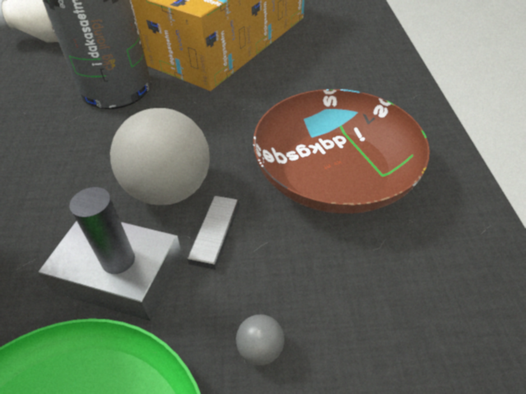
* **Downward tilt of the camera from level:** 48°
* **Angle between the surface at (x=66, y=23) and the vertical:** 0°
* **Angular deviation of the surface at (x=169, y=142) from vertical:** 53°
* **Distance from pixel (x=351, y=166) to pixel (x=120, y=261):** 7.1 inches
